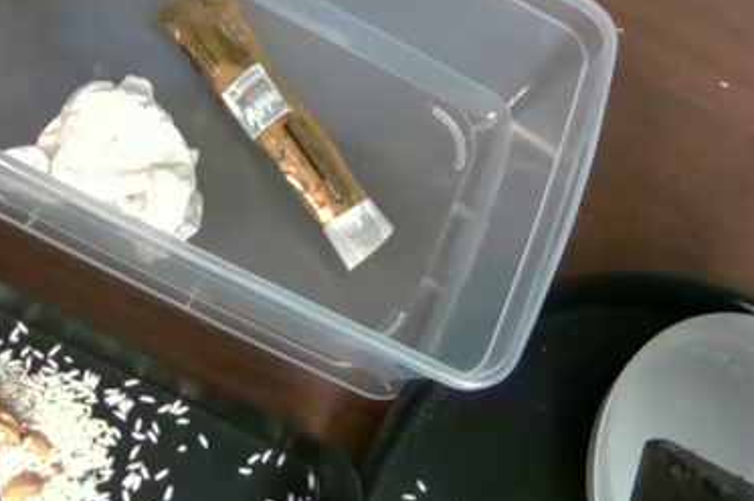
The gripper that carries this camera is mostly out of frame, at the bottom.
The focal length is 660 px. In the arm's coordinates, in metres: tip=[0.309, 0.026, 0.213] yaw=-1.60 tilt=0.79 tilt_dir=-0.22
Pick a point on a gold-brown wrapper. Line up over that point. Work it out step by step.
Gold-brown wrapper: at (205, 21)
Where the gripper would land: (223, 464)
Offset right in the picture ~ -0.024 m
Offset up in the picture ~ 0.216 m
Picture right, in the arm's axes = (cos(yaw), sin(yaw)) = (cos(-1.60), sin(-1.60)) = (-0.029, -1.000)
Picture up, in the arm's axes = (-sin(yaw), cos(yaw)) = (1.000, -0.029)
Move = offset right * picture right + offset up * picture up = -0.024 * (-0.029, -1.000) + 0.216 * (1.000, -0.029) = (0.217, 0.018) m
Goal = tip + move = (0.309, 0.026) + (0.217, 0.018) = (0.526, 0.044) m
Length of the move = sqrt(0.217**2 + 0.018**2) = 0.218 m
Lined up before moving (within 0.02 m)? 0.218 >= 0.02, so no
